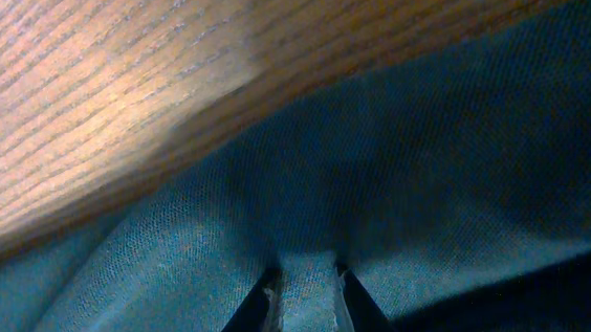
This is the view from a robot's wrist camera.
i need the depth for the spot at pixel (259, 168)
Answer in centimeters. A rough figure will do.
Around 10 cm.

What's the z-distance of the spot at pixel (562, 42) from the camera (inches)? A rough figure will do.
Around 3 in.

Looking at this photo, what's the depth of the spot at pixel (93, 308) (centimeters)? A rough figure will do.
Around 13 cm.

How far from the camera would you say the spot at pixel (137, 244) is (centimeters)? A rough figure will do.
Around 11 cm.

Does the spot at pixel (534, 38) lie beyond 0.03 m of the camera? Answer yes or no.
Yes.

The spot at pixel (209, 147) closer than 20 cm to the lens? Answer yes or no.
Yes.

